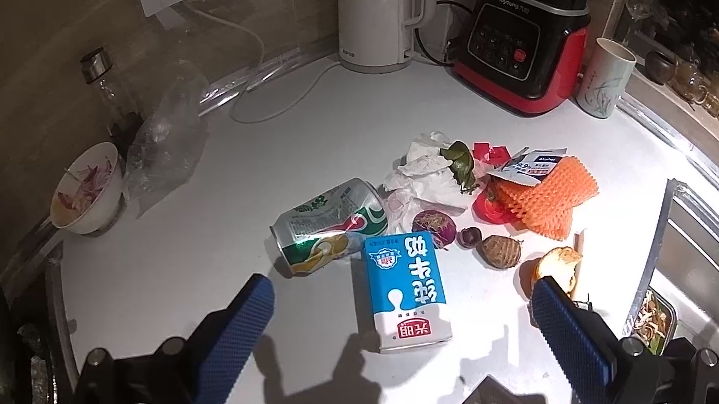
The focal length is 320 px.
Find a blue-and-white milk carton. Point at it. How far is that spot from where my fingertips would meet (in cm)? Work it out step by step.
Where the fingertips would meet: pixel (401, 276), depth ≈ 13.1 cm
Blue-and-white milk carton: pixel (406, 291), depth ≈ 26.4 cm
Forward = object depth - fingertip depth = 26.4 - 13.1 = 13.3 cm
Right of the fingertips ≈ 0.4 cm
Down from the fingertips ≈ 4.9 cm
Distance = √(forward² + right² + down²) = √(13.3² + 0.4² + 4.9²) = 14.2 cm
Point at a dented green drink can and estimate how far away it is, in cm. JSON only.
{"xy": [328, 223], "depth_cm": 28.8}
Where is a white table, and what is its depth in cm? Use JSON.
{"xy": [201, 250], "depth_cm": 32.1}
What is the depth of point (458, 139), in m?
0.451
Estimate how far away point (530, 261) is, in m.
0.332
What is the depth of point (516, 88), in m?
0.466
